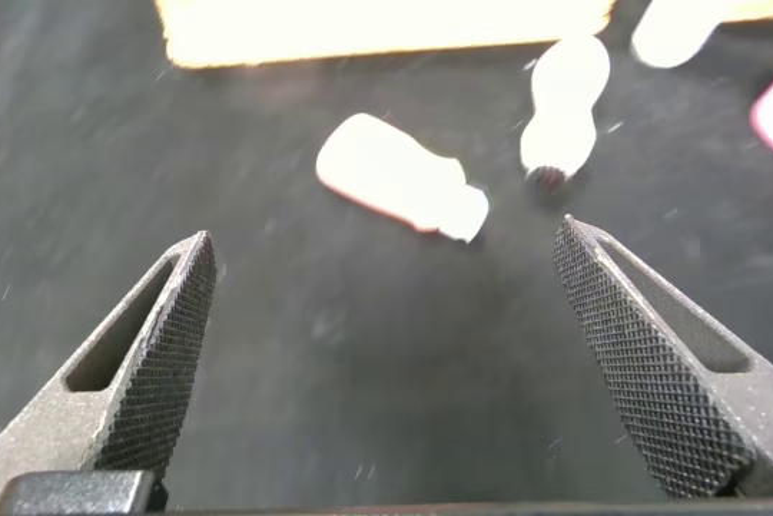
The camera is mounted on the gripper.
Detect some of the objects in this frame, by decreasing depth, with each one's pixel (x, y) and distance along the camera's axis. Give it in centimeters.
white bottle: [569, 79]; 34.7 cm
white bottle: [368, 161]; 31.2 cm

